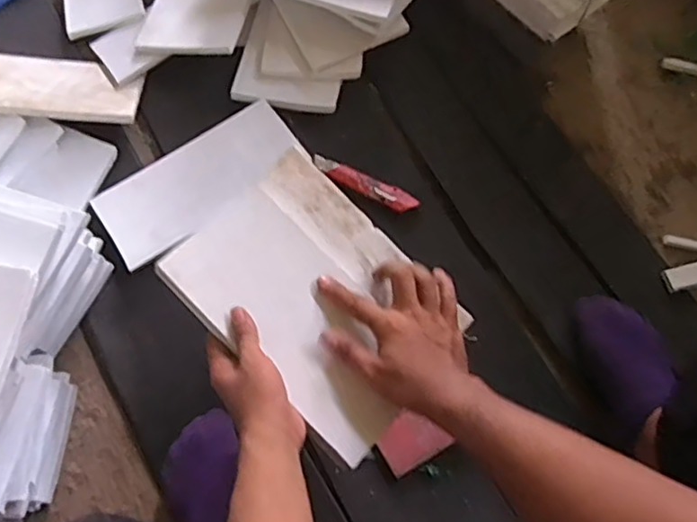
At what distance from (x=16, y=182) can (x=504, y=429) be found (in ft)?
2.31

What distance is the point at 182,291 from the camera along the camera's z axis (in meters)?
0.61

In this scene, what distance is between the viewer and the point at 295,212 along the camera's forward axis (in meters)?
0.66

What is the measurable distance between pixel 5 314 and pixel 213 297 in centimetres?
18.4

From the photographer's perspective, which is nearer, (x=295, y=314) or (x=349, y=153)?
(x=295, y=314)

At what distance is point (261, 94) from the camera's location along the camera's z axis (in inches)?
34.81

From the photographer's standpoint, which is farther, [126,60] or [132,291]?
[126,60]

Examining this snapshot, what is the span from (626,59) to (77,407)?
92.7 cm

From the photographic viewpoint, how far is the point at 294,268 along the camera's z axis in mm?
637

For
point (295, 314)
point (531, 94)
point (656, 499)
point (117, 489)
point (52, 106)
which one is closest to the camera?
point (656, 499)

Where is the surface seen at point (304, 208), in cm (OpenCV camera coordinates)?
(-4.8, -5.7, 66.4)

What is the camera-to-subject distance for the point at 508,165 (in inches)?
35.15

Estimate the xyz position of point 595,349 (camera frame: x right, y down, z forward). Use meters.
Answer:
(0.304, 0.107, 0.790)

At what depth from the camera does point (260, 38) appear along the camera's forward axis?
90.8 cm

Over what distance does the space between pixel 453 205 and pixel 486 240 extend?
2.60 inches

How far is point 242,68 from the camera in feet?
2.95

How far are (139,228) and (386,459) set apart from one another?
43.5 cm

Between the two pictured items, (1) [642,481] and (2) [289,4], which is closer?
(1) [642,481]

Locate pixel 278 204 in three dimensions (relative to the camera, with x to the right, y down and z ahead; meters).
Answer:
(-0.075, -0.061, 0.656)

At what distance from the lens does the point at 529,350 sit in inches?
31.94

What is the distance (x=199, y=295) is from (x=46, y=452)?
280mm

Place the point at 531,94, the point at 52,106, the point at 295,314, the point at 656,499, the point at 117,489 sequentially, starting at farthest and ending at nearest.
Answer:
the point at 531,94 > the point at 52,106 > the point at 117,489 > the point at 295,314 > the point at 656,499

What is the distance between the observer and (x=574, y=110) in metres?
0.93
